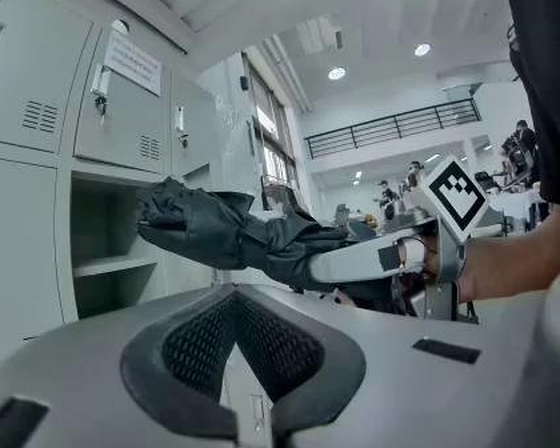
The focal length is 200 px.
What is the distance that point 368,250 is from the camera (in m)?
0.18

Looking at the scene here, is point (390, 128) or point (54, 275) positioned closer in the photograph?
point (54, 275)

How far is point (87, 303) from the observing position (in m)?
0.54

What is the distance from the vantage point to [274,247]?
0.20m

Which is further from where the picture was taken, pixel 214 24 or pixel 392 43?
pixel 392 43

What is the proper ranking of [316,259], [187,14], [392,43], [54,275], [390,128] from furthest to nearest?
1. [390,128]
2. [392,43]
3. [187,14]
4. [54,275]
5. [316,259]

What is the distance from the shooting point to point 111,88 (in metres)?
0.32

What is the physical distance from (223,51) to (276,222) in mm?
1825

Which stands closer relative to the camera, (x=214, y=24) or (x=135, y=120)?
(x=135, y=120)

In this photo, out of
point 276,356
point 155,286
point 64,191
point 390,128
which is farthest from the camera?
point 390,128

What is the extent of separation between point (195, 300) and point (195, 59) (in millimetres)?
1997

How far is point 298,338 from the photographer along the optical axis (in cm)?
7.4

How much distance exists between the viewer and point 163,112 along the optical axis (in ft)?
1.65

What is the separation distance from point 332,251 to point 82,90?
58.8cm

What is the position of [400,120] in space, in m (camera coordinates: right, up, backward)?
(3.578, 2.771, -5.091)

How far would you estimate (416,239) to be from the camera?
177 mm

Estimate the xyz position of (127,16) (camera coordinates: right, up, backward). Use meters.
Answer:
(-0.965, 1.407, -0.662)

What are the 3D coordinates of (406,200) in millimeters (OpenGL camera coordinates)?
(145, 23, -221)

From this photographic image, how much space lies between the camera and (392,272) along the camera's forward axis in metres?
0.18

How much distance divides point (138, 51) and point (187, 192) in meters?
0.63

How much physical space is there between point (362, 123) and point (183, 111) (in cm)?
592.0

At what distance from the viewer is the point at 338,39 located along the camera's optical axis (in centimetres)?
341.9

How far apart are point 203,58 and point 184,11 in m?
0.44
